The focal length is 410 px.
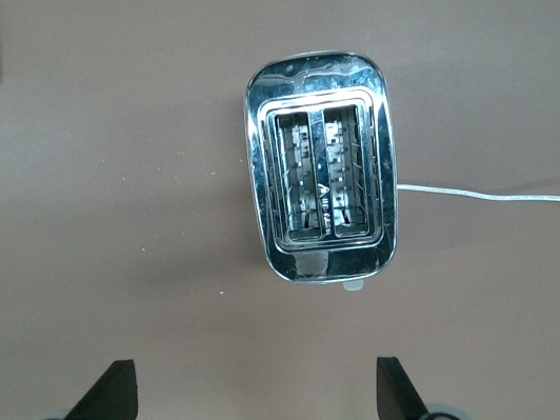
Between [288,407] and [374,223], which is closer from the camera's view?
[374,223]

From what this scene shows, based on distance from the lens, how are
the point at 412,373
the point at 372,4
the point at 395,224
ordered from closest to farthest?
the point at 395,224 < the point at 372,4 < the point at 412,373

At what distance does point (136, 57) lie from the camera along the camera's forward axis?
1.983ft

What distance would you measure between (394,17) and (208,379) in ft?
2.109

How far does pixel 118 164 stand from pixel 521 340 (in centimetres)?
69.8

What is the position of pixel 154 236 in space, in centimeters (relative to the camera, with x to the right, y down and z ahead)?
(-20.2, 4.2, 65.4)

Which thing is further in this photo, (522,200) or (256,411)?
(256,411)

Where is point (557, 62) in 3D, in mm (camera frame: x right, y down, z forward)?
(386, -205, 561)

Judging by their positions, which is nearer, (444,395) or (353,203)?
(353,203)

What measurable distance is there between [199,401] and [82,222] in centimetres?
36.7

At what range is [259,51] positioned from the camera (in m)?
0.590

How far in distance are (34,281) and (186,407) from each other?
0.341 metres

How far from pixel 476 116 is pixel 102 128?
0.557m

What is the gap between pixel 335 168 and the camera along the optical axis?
18.31 inches

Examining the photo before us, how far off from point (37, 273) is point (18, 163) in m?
0.183

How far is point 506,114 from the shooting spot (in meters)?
0.580

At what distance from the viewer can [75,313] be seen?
69.2cm

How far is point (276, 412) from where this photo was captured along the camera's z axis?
2.301 ft

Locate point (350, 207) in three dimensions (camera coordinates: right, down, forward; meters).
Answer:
(0.082, -0.002, 0.476)

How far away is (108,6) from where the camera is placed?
1.951 ft

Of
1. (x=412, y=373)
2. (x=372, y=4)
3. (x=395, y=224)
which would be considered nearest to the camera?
(x=395, y=224)

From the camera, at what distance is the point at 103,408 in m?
0.122

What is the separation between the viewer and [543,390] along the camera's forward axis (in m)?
0.654
